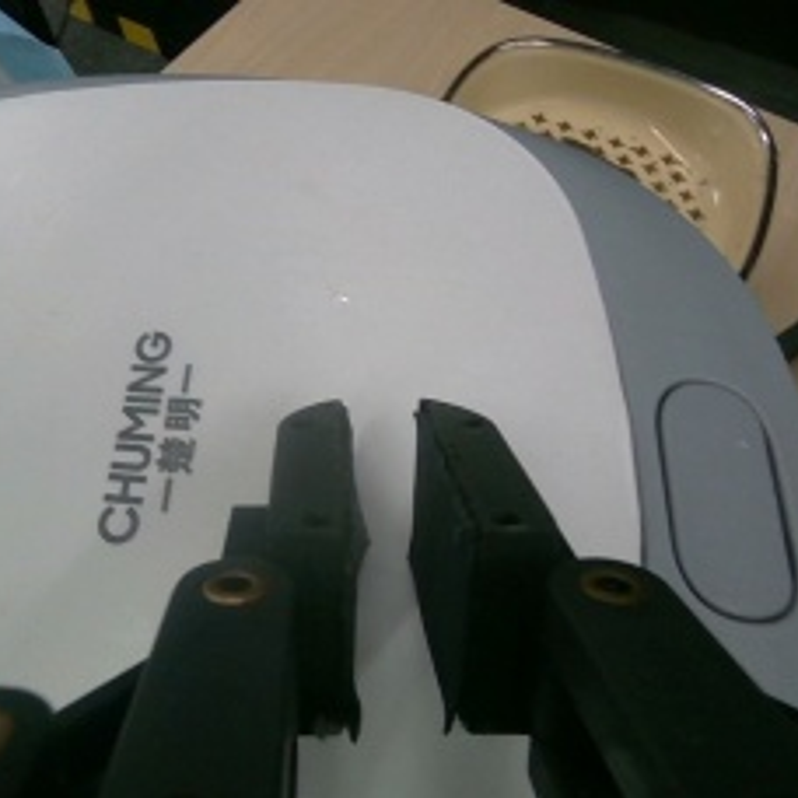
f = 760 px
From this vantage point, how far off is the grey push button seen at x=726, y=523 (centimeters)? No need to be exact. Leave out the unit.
12

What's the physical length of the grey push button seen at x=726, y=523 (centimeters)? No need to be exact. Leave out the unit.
4

